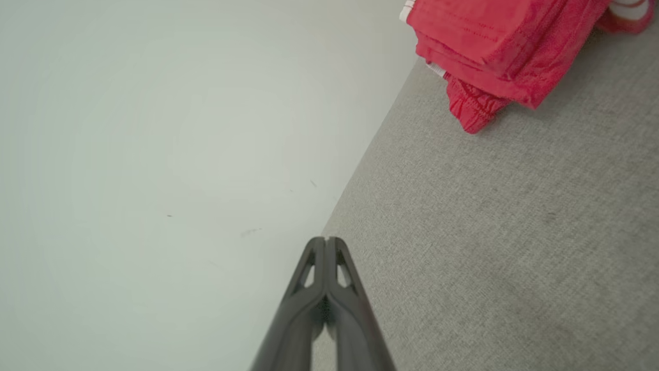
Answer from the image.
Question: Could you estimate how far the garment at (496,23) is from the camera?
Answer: The garment at (496,23) sits about 6.2 inches away.

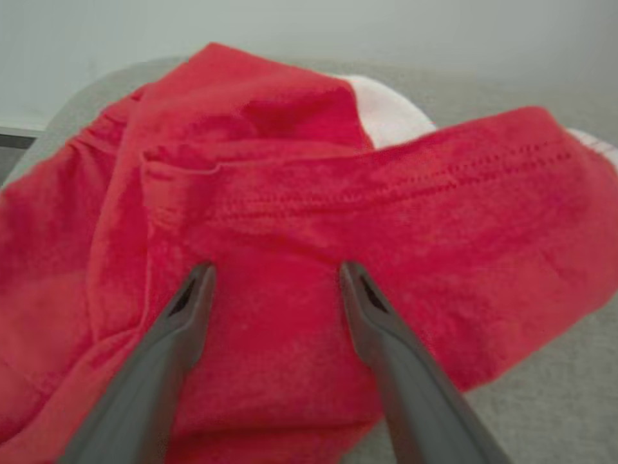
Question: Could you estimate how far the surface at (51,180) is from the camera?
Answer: The surface at (51,180) sits about 5.1 inches away.

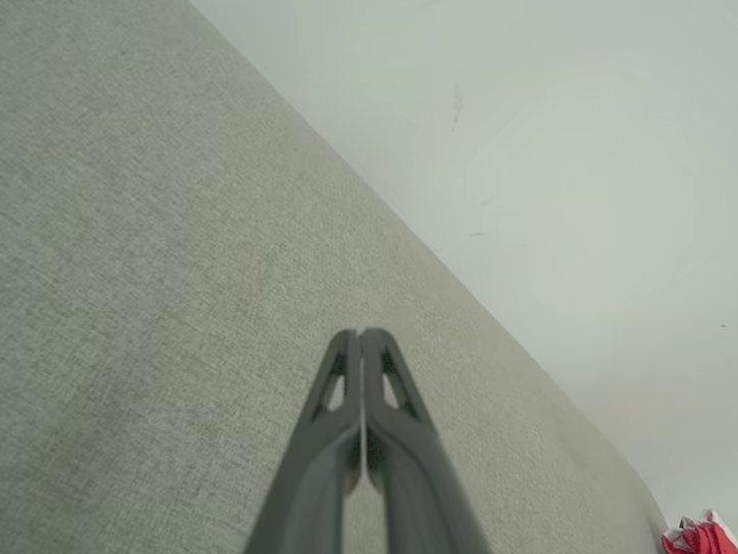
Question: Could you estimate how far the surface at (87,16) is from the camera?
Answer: The surface at (87,16) sits about 9.3 inches away.

